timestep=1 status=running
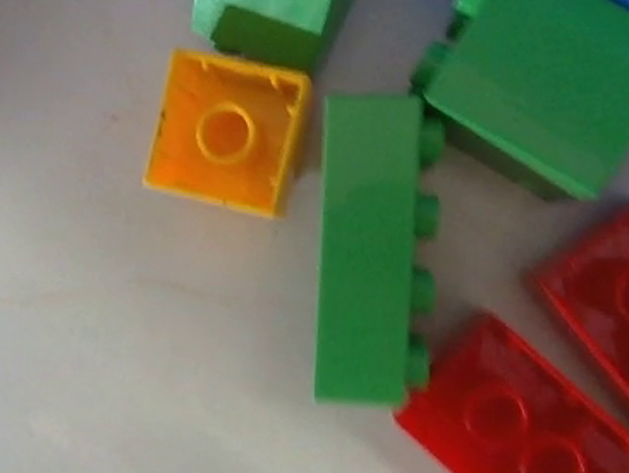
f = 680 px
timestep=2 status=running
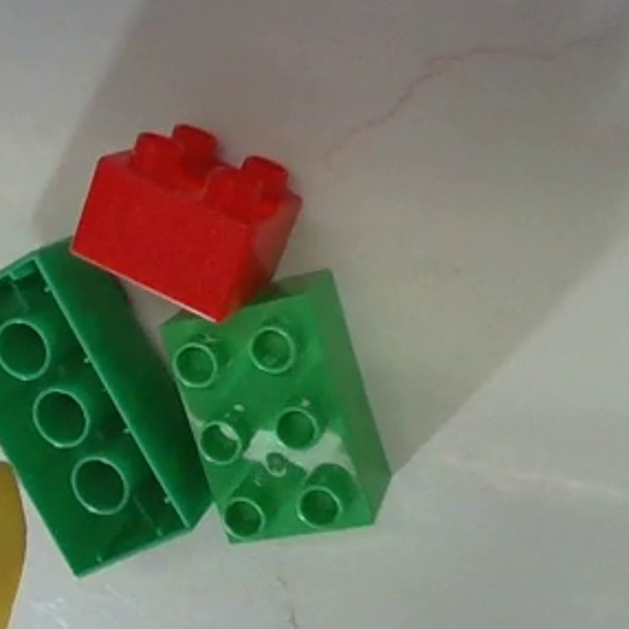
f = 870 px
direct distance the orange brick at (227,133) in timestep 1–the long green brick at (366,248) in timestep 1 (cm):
4.2
